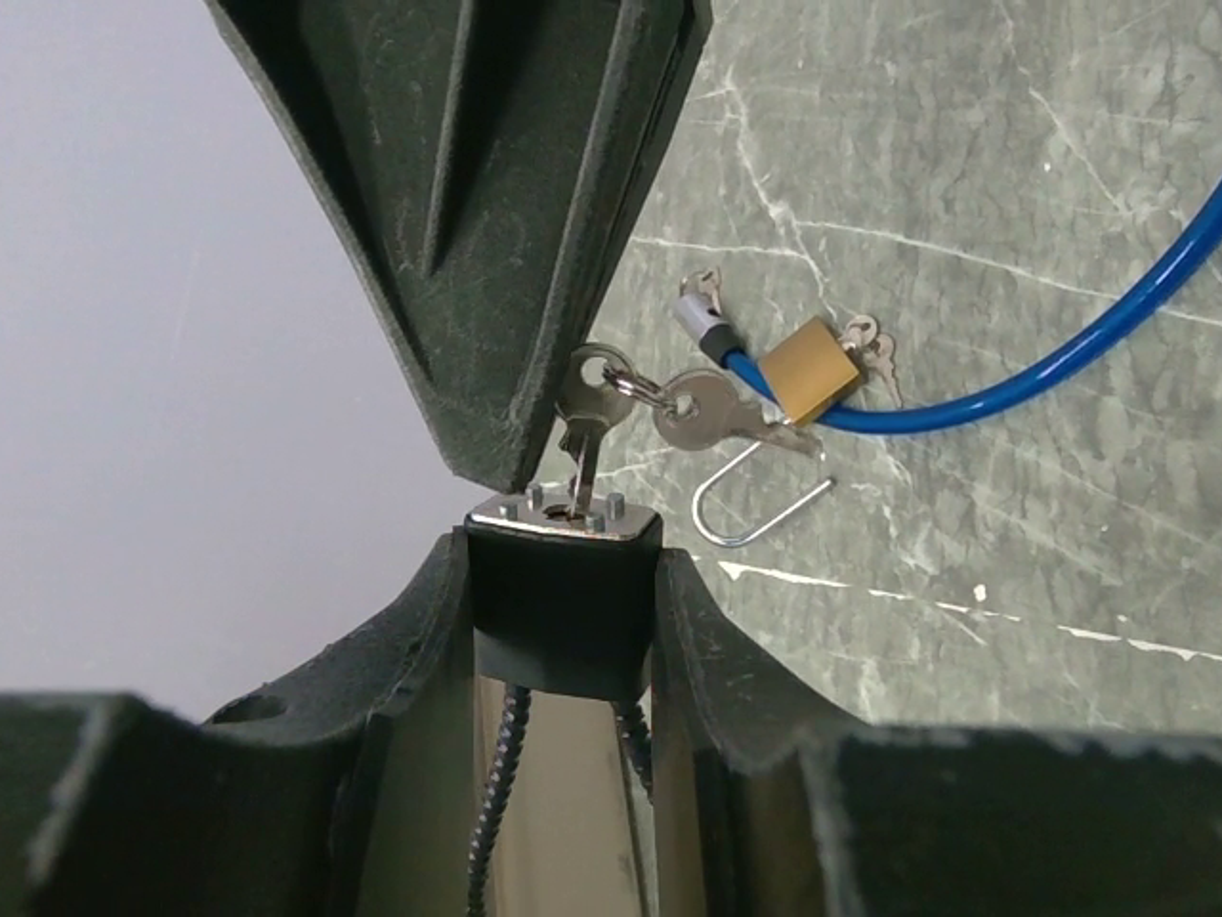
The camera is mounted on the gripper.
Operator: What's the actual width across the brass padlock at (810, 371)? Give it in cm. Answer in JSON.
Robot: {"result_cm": 4.5}
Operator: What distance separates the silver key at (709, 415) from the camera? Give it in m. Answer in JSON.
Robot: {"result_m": 0.148}
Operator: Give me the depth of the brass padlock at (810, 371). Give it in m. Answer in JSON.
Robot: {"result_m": 0.461}
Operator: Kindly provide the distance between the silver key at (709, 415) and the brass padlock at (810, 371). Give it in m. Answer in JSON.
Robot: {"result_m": 0.330}
